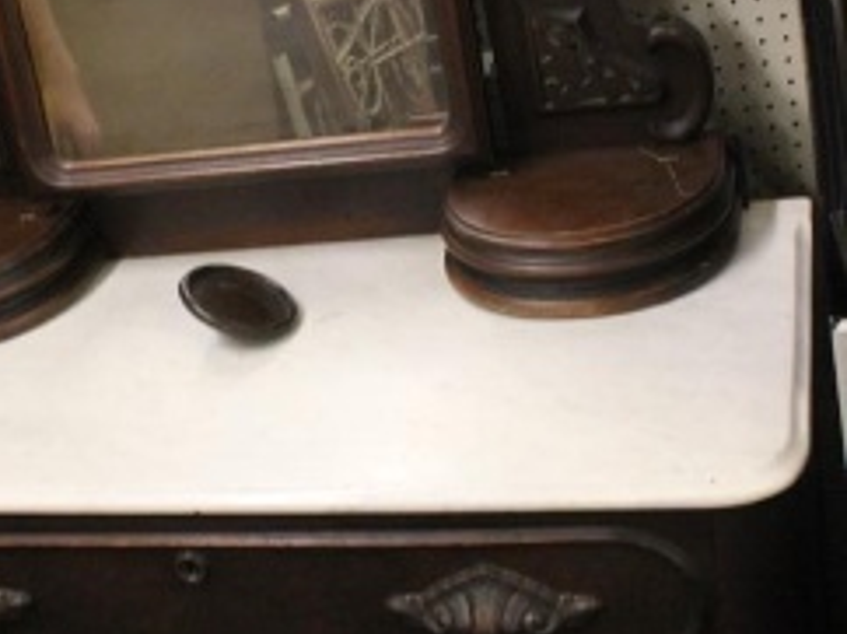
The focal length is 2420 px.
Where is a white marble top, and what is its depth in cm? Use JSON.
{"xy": [313, 401], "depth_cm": 232.1}
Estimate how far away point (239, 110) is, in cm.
253.5
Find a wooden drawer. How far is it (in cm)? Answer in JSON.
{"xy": [260, 593], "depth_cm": 228.0}
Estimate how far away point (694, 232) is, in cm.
231.8
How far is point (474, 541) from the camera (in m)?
2.176
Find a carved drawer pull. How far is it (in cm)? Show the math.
Position in the image: (495, 611)
Endpoints: (390, 607), (596, 611)
Size in pixels = √((596 - 390)² + (611 - 607)²) = 206 px
Real size ≈ 18.7 cm
Distance from the camera = focal length × real size / size in pixels = 2420 × 18.7 / 206 = 219.7 cm
